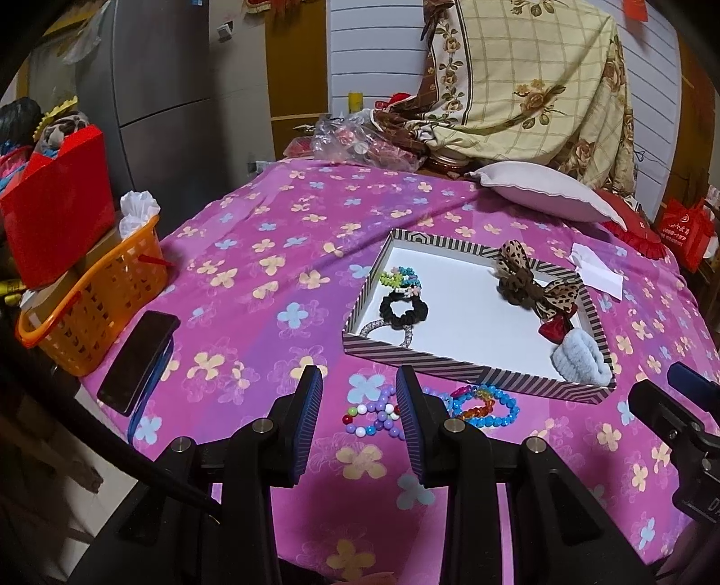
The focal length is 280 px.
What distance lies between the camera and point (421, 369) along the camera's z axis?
27.8 centimetres

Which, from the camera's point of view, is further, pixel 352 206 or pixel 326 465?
pixel 352 206

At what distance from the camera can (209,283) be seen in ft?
1.236

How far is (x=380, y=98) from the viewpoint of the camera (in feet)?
3.270

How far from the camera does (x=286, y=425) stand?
78 millimetres

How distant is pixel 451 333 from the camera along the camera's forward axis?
0.320 m

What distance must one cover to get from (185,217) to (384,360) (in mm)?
1258

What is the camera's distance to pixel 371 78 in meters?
0.943

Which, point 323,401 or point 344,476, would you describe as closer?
point 344,476

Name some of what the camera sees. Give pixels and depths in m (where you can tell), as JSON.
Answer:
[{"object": "black phone", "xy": [137, 360], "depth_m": 0.269}, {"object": "sparkly band", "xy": [387, 331]}, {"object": "red bag", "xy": [59, 225]}, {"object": "pillow", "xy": [540, 189], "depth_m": 0.489}, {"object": "black scrunchie", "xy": [404, 308]}, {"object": "orange basket", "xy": [90, 306]}]

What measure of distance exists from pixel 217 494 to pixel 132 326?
30.0 centimetres

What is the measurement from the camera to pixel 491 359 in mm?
292

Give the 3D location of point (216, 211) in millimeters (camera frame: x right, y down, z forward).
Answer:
(-355, -223, 593)

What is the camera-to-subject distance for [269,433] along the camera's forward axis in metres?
0.072

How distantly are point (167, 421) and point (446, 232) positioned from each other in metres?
0.536

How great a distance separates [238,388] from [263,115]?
1515mm

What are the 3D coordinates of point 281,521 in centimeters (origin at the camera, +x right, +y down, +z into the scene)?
(-6.7, 18.5, 17.1)

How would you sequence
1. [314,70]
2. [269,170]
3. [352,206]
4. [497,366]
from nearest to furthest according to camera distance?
[497,366] → [352,206] → [269,170] → [314,70]
